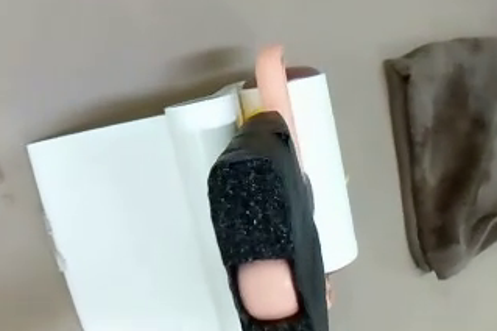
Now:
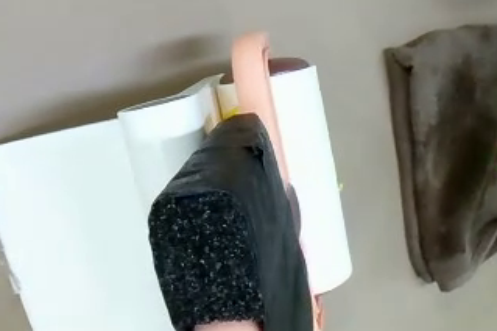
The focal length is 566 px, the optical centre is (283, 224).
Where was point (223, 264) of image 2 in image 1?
[264, 214]
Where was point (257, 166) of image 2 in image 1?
[285, 147]
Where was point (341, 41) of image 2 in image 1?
[346, 53]
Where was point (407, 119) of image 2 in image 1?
[405, 123]
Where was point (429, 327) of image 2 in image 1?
[428, 315]
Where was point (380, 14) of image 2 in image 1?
[381, 29]
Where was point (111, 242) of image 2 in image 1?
[152, 222]
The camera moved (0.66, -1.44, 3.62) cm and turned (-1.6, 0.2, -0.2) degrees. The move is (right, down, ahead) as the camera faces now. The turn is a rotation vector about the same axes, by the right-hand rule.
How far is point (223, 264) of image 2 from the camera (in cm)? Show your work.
Match in image 1: (264, 214)
Lens distortion: small
With the camera's turn undone = (264, 214) rotated by (1.6, -0.2, 0.2) degrees = (262, 198)
Parallax in y = 198 - 264 = -66 px
Pixels from centre = 198 - 224 = -26 px
Depth = (focal length * move down - pixels from centre * move ahead) / parallax = (566 * (-1.44) - (-26) * 3.62) / (-66) = (-815.04 - (-94.12)) / (-66) = -720.92 / (-66) = 10.9 cm
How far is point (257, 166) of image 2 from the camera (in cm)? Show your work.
Match in image 1: (285, 147)
Lens distortion: small
With the camera's turn undone = (285, 147) rotated by (1.6, -0.2, 0.2) degrees = (283, 131)
Parallax in y = 131 - 166 = -35 px
Pixels from centre = 131 - 224 = -93 px
Depth = (focal length * move down - pixels from centre * move ahead) / parallax = (566 * (-1.44) - (-93) * 3.62) / (-35) = (-815.04 - (-336.66)) / (-35) = -478.38 / (-35) = 13.7 cm
